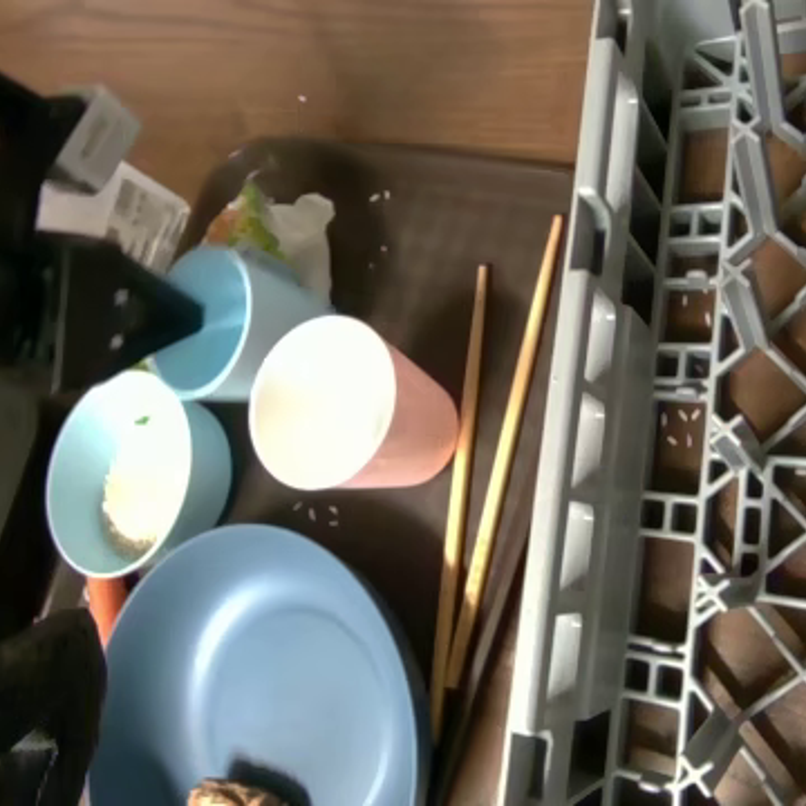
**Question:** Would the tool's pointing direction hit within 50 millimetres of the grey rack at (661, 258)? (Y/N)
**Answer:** N.

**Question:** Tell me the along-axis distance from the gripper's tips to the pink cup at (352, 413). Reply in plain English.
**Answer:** Roughly 209 millimetres ahead of the tips.

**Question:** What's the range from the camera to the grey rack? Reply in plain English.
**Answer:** Roughly 333 millimetres.

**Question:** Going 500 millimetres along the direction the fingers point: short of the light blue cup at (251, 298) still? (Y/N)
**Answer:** N.

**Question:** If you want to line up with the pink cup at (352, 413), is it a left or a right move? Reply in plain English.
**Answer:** Left, that's it.

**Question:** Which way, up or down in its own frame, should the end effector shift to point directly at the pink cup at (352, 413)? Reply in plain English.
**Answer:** In the gripper's own frame, the vertical direction toward the pink cup at (352, 413) is down.

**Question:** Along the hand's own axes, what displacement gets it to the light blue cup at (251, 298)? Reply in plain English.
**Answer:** The gripper should go 105 millimetres to the left, 28 millimetres down and 258 millimetres forward.

